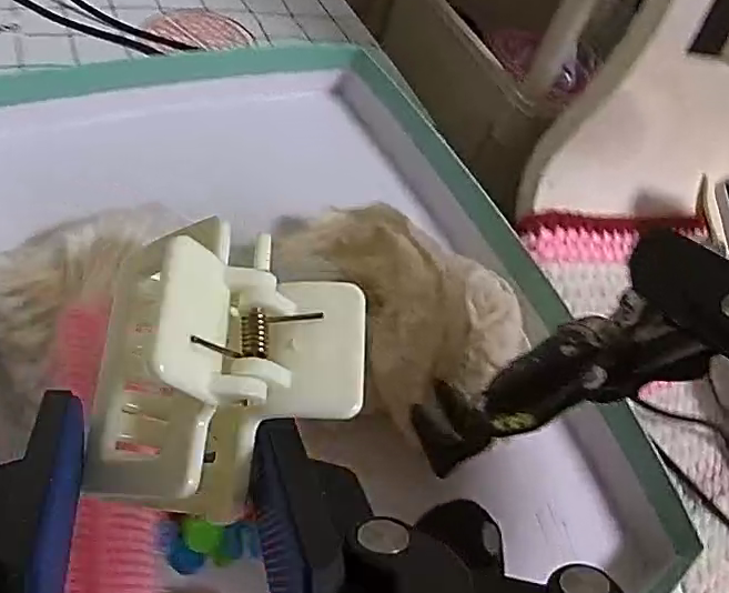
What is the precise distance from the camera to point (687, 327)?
16.9cm

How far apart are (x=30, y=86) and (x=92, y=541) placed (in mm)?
188

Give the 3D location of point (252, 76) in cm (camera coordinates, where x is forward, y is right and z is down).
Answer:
(30.6, -5.0, -10.3)

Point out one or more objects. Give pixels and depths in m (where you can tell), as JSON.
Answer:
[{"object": "cream knitted scrunchie", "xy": [427, 295], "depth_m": 0.221}, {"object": "black cable", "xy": [73, 24]}, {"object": "teal-rimmed white tray", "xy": [117, 88], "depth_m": 0.266}]

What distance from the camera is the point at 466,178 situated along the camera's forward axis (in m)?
0.30

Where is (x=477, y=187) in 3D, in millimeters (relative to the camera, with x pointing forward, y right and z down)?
(293, 50, -46)

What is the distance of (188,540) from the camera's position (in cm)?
16.2

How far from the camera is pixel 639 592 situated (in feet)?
0.77

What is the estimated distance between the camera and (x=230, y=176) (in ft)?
0.92

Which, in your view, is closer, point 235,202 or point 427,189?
point 235,202

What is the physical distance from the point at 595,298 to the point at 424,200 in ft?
0.36

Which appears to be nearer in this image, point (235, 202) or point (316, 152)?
point (235, 202)

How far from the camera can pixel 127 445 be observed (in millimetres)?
103

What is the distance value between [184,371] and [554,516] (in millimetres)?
191

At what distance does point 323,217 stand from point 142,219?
0.07 m

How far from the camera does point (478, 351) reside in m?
0.24

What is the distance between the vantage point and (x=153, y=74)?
273 mm
